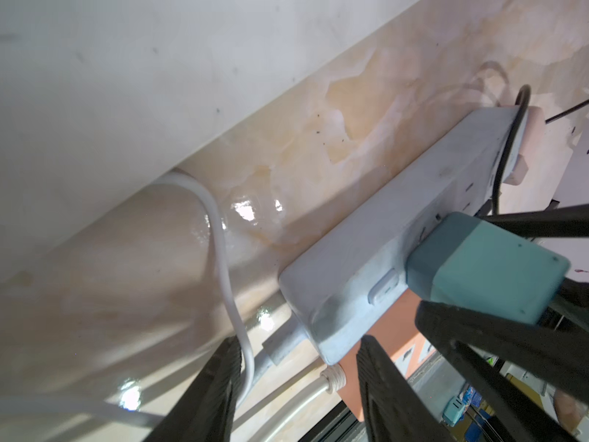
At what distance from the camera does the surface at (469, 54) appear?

approx. 5.3 in

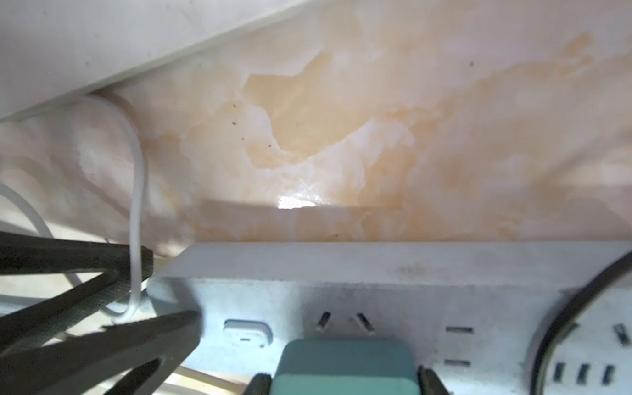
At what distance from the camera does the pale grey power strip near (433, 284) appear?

approx. 3.4 in

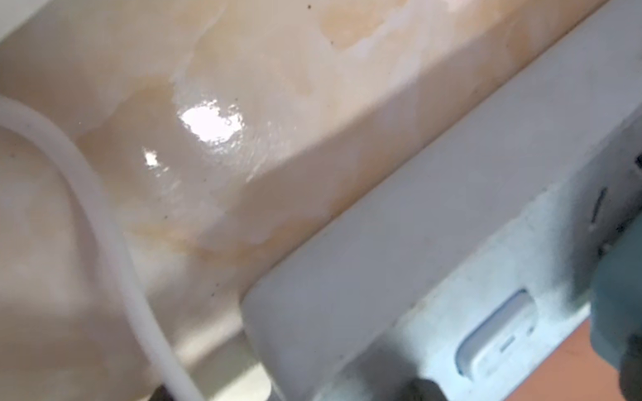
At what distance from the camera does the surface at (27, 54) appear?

approx. 2.6 in

